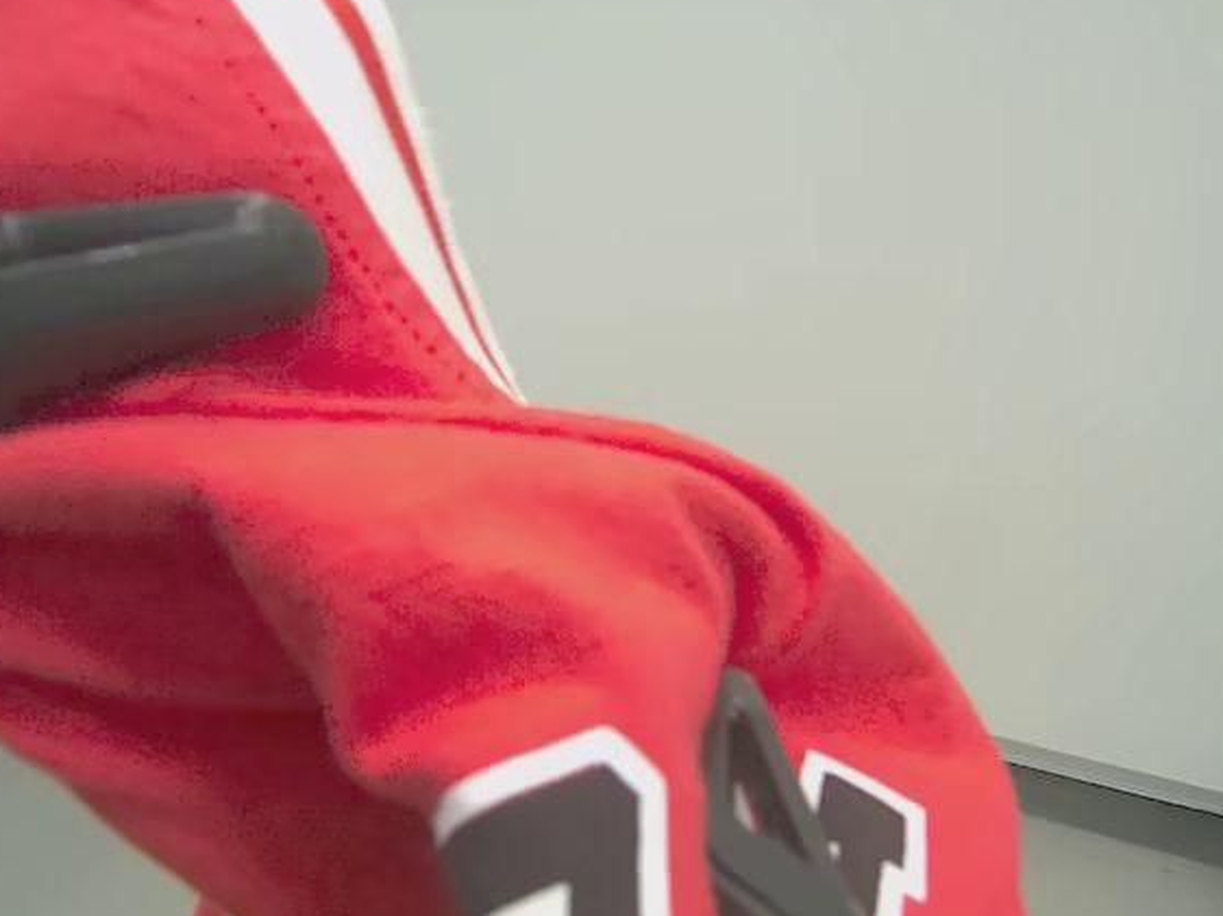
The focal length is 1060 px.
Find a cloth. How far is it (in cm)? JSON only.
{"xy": [342, 603], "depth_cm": 8.3}
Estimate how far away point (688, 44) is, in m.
0.692
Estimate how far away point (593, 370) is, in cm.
83.1
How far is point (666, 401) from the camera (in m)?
0.809
